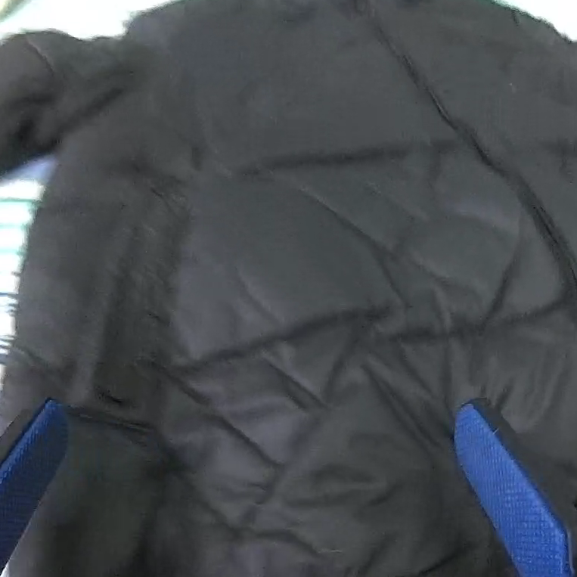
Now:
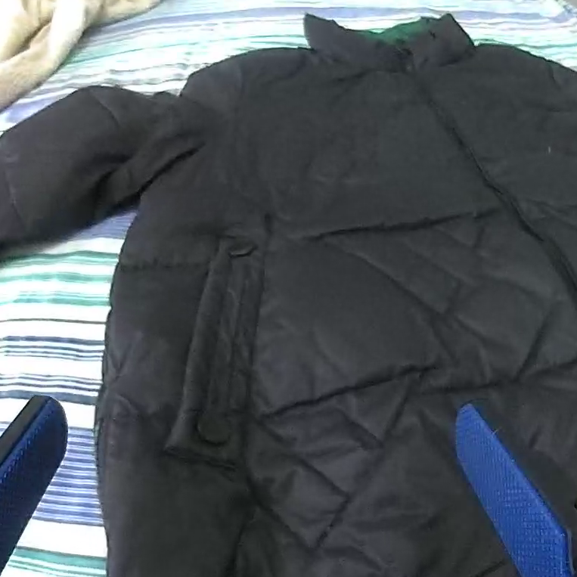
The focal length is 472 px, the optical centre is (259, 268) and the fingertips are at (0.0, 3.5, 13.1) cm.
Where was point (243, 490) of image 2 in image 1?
[155, 457]
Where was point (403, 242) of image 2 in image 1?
[348, 175]
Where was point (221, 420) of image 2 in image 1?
[131, 374]
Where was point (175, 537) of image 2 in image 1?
[76, 513]
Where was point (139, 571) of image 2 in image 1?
[37, 553]
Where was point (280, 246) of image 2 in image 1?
[209, 180]
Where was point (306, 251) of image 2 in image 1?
[238, 185]
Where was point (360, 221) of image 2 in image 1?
[300, 152]
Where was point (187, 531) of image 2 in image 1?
[91, 505]
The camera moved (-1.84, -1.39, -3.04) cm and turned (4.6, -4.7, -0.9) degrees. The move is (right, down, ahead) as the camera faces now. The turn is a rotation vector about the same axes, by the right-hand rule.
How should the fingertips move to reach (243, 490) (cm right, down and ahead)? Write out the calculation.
Match in image 1: (155, 457)
Lens distortion: too large to triangulate
Depth by eye: about 18.8 cm
Right of the camera: about -0.7 cm
Down from the camera: about 9.6 cm
Offset = (right, down, depth) - fingertips = (-0.7, 9.6, 18.8) - (0.0, 3.5, 13.1) = (-0.7, 6.1, 5.7) cm
Between the fingers? no
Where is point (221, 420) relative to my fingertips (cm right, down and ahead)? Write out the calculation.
Match in image 1: (131, 374)
Lens distortion: too large to triangulate
Depth by eye: about 20.7 cm
Right of the camera: about -1.7 cm
Down from the camera: about 6.9 cm
Offset = (right, down, depth) - fingertips = (-1.7, 6.9, 20.7) - (0.0, 3.5, 13.1) = (-1.7, 3.4, 7.6) cm
Between the fingers? no
